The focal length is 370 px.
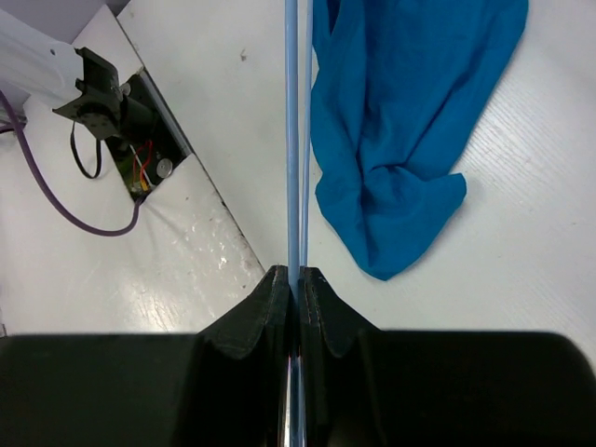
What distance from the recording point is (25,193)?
702 millimetres

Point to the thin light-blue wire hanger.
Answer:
[292,140]

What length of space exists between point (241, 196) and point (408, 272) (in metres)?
0.233

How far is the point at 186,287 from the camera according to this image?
504 millimetres

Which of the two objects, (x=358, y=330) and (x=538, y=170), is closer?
(x=358, y=330)

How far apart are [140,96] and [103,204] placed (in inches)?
7.34

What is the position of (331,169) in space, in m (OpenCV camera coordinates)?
(0.040, -0.058, 0.409)

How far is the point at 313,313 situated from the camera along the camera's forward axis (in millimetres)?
94

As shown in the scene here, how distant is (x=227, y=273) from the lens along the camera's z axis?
1.573 ft

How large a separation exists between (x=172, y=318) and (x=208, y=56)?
0.387m

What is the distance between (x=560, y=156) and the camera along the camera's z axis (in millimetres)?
344

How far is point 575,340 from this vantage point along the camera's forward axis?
1.049 feet

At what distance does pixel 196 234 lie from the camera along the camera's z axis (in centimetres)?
50.9

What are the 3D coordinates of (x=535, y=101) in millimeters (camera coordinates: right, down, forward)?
(238, -119, 359)

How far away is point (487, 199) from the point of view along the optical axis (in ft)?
1.196

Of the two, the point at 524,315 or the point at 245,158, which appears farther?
the point at 245,158

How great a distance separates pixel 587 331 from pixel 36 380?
40.7 centimetres

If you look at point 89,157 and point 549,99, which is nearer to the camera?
point 549,99
